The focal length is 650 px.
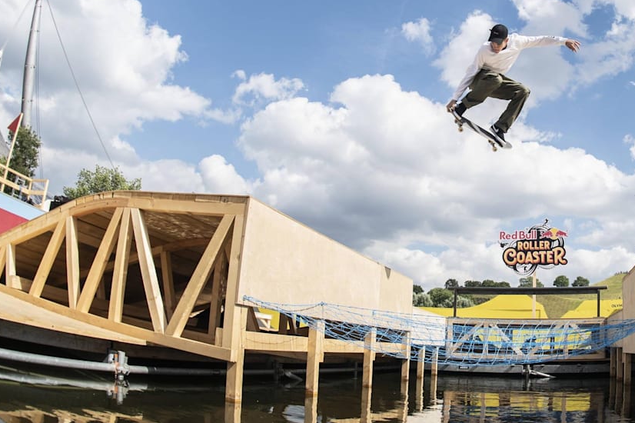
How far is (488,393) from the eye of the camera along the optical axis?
87.7 feet

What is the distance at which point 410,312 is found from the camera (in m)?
35.8

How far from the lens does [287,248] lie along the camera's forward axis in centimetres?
2035

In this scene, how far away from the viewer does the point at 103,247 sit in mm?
19379

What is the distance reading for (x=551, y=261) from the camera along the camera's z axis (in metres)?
45.6

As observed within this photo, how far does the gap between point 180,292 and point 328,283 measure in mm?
10087

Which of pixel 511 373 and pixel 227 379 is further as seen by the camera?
pixel 511 373

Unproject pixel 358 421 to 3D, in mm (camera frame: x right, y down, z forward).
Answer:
(1107, 5165, 16817)

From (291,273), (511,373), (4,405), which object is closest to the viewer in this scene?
(4,405)

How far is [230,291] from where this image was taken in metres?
17.7

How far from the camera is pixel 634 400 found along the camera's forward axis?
22286 mm

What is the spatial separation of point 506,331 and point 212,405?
2419 centimetres

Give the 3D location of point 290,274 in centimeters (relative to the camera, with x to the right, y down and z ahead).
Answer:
(-74, 190, 2056)

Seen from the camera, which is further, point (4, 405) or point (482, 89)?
point (4, 405)

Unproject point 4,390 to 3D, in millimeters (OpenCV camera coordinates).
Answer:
(-5897, 3367, 13986)

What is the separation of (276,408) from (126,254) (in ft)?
19.4

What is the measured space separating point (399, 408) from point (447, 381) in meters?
14.3

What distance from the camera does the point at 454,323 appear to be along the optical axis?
124 ft

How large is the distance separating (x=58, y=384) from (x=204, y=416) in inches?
147

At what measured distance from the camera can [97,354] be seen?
19256mm

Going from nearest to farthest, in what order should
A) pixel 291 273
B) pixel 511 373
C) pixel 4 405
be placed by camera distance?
pixel 4 405 < pixel 291 273 < pixel 511 373

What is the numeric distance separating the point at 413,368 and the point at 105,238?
24298 mm

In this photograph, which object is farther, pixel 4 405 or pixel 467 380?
pixel 467 380
